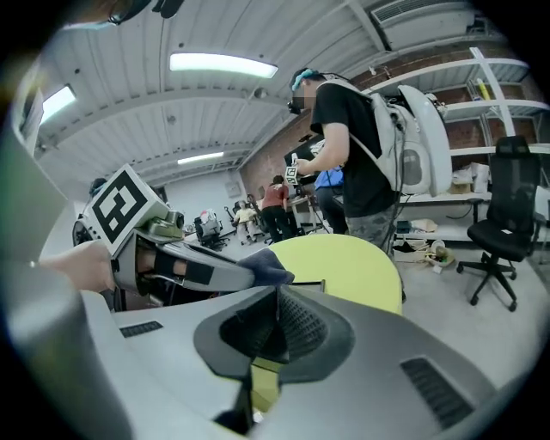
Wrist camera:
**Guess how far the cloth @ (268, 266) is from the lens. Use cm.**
16.3 cm

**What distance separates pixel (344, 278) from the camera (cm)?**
32.6 cm

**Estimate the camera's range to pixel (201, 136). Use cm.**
275.2 cm

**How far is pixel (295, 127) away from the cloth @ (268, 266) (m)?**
3.473 m

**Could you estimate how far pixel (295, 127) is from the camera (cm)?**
271.2 cm

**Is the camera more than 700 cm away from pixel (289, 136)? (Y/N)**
N

